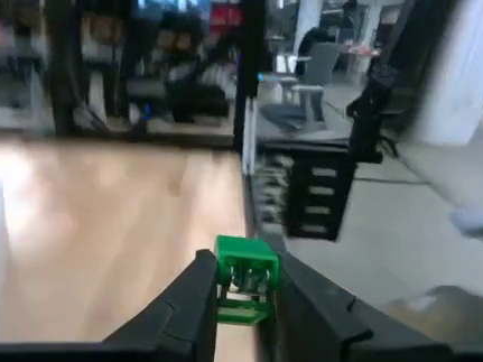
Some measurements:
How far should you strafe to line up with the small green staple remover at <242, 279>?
Left 2 millimeters.
